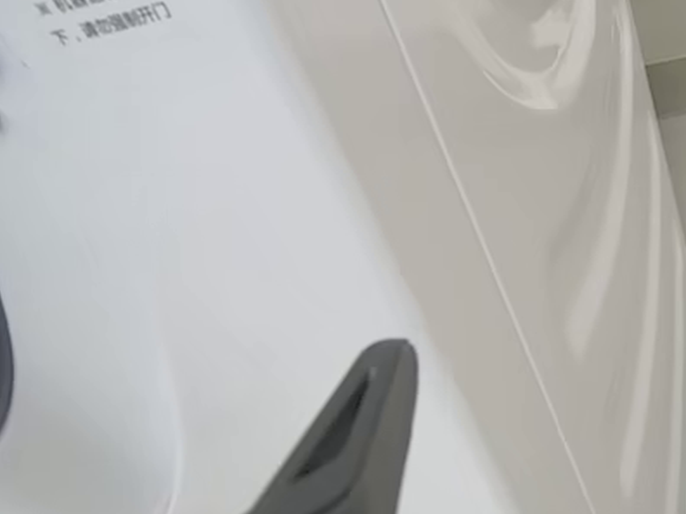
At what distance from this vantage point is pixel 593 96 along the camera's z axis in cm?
42.4

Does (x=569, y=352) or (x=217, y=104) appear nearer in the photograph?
(x=217, y=104)

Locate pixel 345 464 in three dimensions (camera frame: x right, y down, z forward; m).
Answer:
(0.001, 0.020, 0.085)

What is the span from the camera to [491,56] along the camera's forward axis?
29.0 cm

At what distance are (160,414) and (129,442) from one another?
4.5cm

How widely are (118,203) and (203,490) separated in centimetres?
12.3

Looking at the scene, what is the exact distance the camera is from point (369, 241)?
8.40 inches

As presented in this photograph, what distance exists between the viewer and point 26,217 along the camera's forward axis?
10.73 inches

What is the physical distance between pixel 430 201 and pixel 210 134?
0.208ft

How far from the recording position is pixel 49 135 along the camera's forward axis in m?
0.246

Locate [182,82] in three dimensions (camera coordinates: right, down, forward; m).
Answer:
(-0.034, -0.038, 0.198)

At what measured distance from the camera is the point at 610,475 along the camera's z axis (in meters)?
0.367

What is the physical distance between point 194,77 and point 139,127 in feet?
0.072

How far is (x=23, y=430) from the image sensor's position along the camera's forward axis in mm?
357

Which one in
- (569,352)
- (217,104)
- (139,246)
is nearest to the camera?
(217,104)

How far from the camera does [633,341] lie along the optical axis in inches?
17.28

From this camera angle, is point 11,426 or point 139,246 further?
point 11,426

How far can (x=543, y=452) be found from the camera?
29.3 cm

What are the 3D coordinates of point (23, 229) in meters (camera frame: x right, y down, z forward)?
(-0.091, -0.008, 0.278)

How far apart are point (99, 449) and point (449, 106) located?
19.1cm

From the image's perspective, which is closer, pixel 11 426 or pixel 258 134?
pixel 258 134

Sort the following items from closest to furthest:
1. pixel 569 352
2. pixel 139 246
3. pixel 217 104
pixel 217 104
pixel 139 246
pixel 569 352
